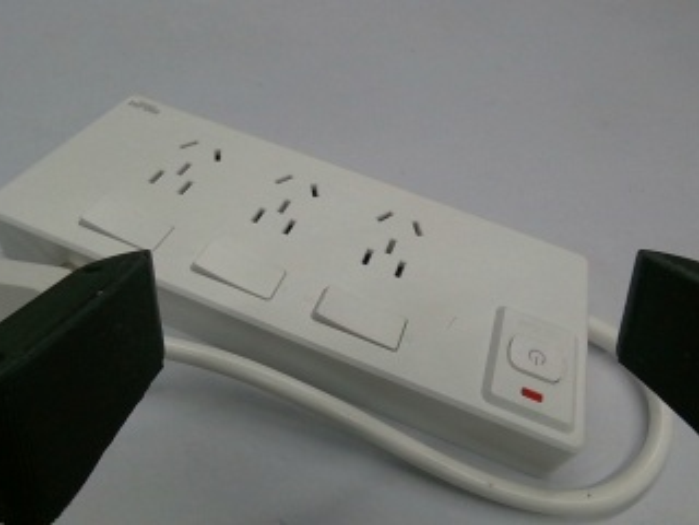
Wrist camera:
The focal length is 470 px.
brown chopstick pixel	not in frame
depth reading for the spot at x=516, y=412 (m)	0.14
